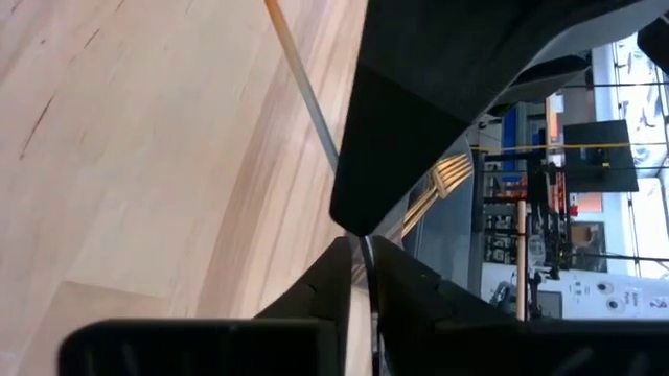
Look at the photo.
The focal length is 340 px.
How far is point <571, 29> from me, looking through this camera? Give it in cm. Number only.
6.4
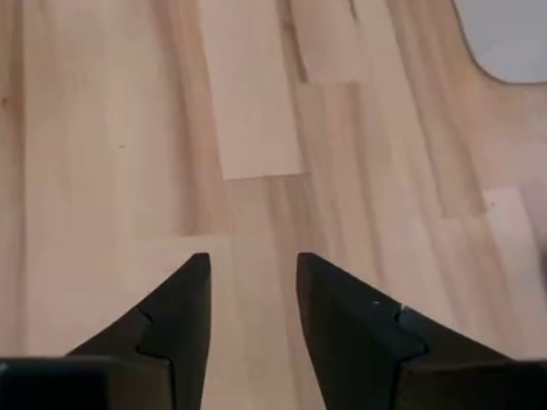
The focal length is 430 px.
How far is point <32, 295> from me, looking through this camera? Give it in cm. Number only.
17.5
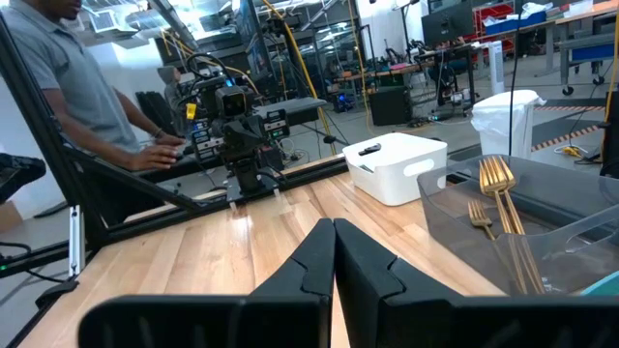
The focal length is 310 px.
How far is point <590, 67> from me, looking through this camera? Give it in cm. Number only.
430.3
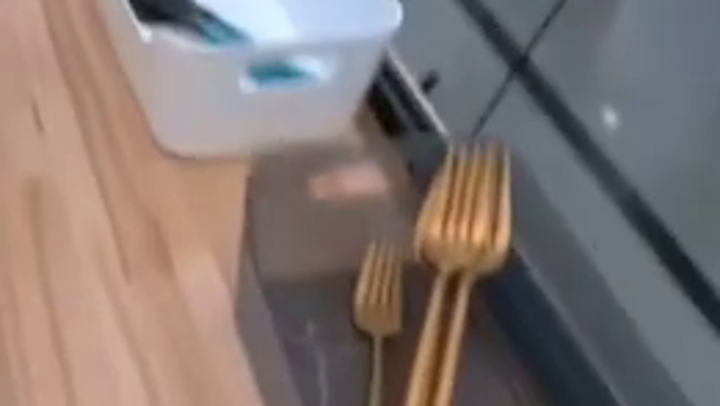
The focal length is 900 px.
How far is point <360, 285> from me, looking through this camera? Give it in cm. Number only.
46.3
